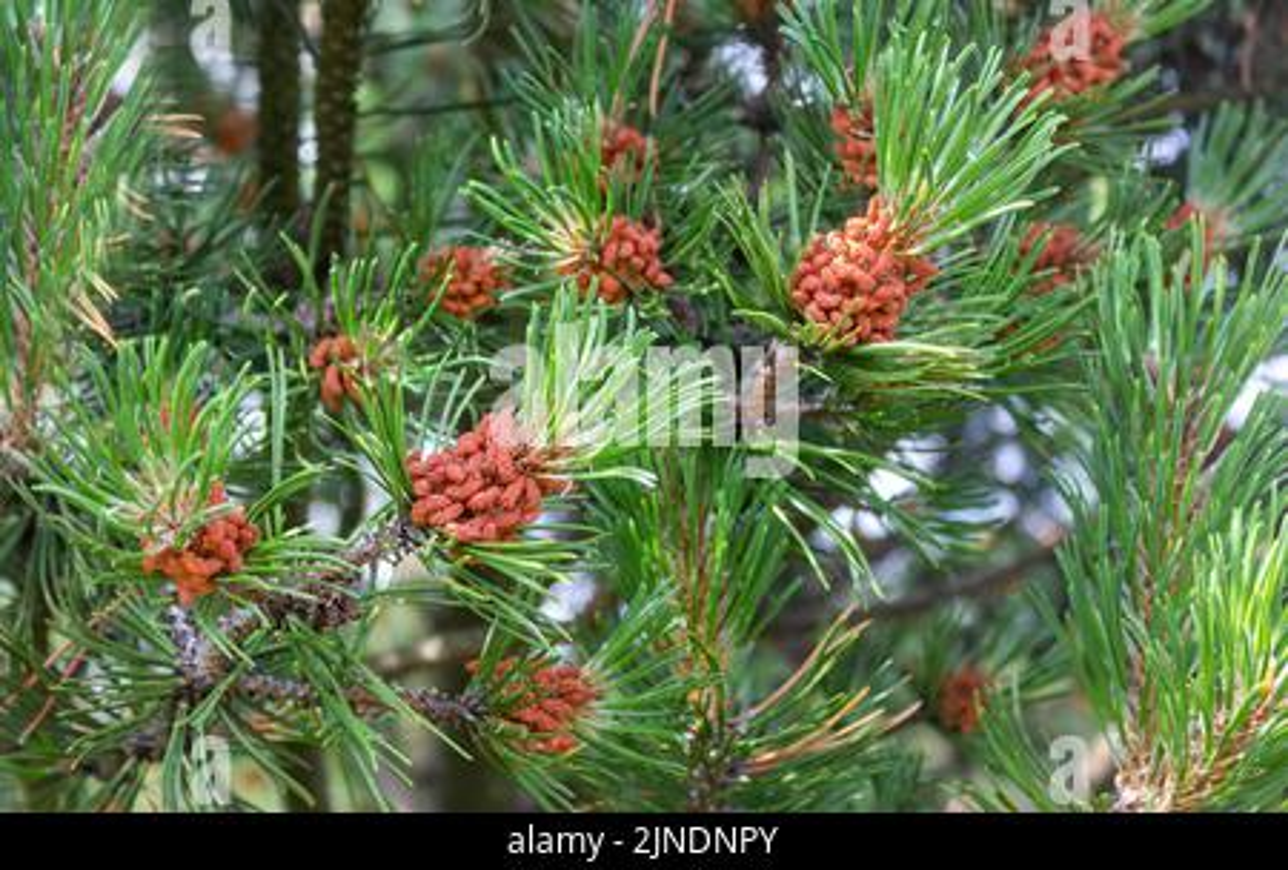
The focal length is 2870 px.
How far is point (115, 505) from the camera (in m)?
0.719
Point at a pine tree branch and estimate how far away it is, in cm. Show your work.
Pixel: (367, 699)
Edges: (236, 685), (485, 711)
Apparent span = sqrt((485 - 236)**2 + (711 - 685)**2) = 250 px
Physical span ~ 7.1 cm
Depth = focal length * physical span / apparent span = 2870 * 7.1 / 250 = 81.5 cm
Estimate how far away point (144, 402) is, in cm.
72.3
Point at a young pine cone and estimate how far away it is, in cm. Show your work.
Pixel: (479, 485)
Edges: (413, 505), (539, 465)
Apparent span = sqrt((539 - 413)**2 + (505 - 465)**2) = 132 px
Physical span ~ 3.4 cm
Depth = focal length * physical span / apparent span = 2870 * 3.4 / 132 = 73.9 cm
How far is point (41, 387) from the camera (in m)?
0.798
